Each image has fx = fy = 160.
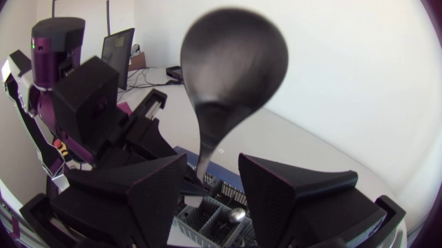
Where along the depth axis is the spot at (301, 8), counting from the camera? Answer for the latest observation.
45.5 cm
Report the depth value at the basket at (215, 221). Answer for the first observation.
25.5 cm
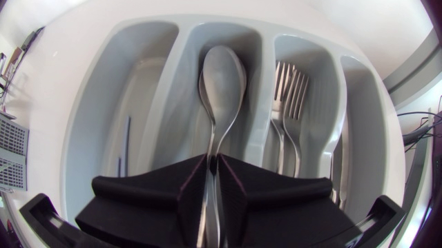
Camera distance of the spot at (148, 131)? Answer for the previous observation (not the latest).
12.3 cm
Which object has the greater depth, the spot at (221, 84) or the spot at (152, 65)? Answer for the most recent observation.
The spot at (152, 65)
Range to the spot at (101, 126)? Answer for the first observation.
10.1 cm
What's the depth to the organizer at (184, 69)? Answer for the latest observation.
11.0 cm
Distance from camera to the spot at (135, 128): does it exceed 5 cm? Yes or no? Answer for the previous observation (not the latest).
Yes
